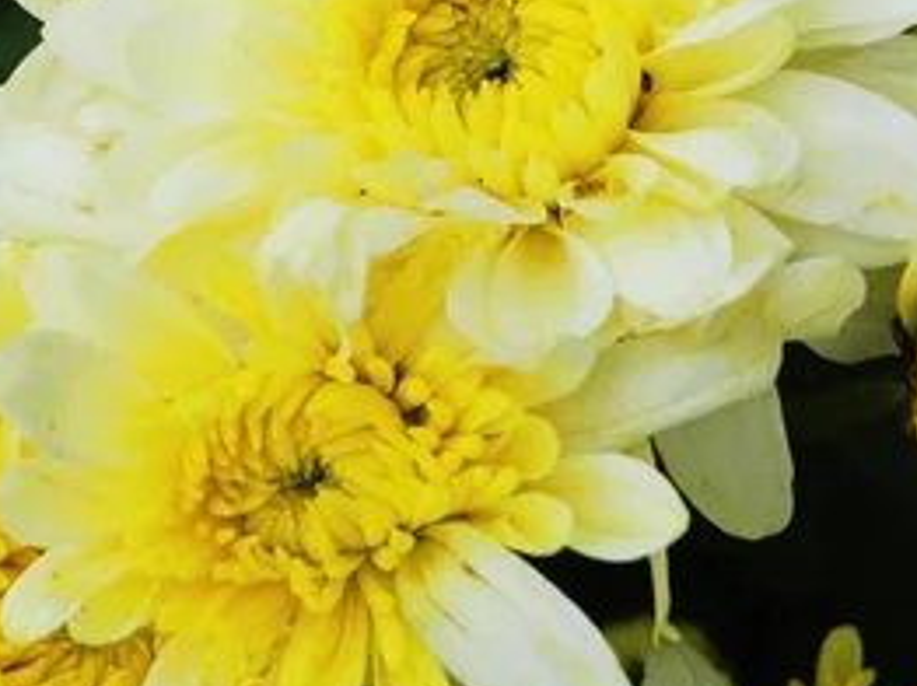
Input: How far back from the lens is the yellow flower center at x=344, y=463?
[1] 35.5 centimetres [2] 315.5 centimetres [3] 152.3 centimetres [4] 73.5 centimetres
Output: 1
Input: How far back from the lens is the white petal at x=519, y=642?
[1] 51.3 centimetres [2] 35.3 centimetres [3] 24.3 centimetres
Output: 2
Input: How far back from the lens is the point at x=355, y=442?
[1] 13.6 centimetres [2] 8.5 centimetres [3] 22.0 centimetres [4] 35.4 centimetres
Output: 4
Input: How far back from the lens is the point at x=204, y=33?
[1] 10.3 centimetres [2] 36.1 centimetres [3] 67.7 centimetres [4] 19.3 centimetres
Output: 2
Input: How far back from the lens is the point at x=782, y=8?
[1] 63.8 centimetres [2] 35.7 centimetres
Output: 2
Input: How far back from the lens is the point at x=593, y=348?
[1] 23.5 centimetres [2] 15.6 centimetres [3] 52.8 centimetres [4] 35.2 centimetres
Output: 4
